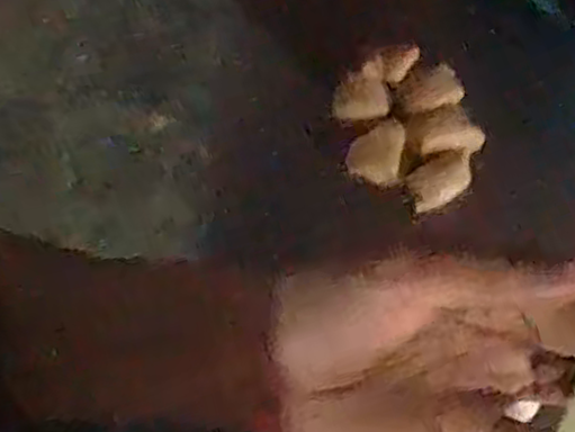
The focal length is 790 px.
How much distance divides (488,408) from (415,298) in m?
0.061

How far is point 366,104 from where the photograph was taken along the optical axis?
55.1 centimetres

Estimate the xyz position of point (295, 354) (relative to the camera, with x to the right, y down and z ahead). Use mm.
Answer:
(4, 44, 270)

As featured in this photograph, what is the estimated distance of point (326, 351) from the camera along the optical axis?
26.6cm

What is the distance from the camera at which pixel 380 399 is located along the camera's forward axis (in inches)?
11.04

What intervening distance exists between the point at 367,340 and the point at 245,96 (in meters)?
0.322

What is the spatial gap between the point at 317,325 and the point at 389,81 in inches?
12.20

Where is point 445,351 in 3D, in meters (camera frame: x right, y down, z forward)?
(0.056, 0.048, 0.285)

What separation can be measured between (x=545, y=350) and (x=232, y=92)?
0.323m

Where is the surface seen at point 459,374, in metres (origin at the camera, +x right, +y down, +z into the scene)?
(0.062, 0.056, 0.288)

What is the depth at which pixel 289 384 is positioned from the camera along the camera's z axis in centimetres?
27.6

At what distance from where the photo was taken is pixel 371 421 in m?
0.282

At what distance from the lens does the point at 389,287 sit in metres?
0.248

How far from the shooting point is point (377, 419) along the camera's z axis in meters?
0.282

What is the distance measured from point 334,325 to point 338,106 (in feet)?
1.026

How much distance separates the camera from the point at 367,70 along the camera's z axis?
0.539 meters

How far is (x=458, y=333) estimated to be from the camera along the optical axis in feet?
0.931
